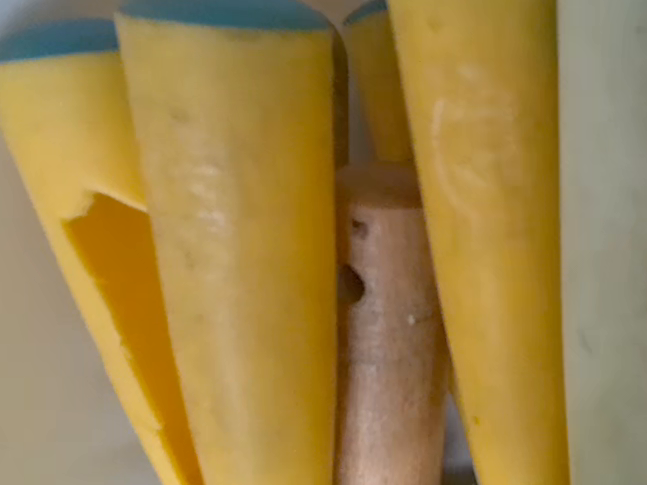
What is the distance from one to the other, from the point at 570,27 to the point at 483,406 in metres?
0.058

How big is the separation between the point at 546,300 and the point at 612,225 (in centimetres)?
2.3

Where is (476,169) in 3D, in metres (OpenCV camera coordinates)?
(0.021, -0.010, 0.093)

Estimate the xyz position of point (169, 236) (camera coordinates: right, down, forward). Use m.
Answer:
(-0.019, -0.001, 0.109)

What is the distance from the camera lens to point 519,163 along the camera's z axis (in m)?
0.090

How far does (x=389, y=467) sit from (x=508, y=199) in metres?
0.059

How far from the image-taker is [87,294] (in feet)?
0.423

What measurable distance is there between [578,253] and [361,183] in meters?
0.044

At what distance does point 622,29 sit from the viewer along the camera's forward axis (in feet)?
0.227

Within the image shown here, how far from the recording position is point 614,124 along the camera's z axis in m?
0.072

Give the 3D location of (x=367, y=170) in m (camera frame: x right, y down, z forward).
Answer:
(0.008, -0.011, 0.119)

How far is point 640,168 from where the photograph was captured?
0.072 m

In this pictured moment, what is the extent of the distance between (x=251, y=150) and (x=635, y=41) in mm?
52

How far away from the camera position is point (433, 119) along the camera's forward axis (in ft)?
0.310

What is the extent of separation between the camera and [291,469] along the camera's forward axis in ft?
0.387

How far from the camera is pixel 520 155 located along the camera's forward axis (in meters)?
0.090

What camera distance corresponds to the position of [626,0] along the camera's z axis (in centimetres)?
6.8
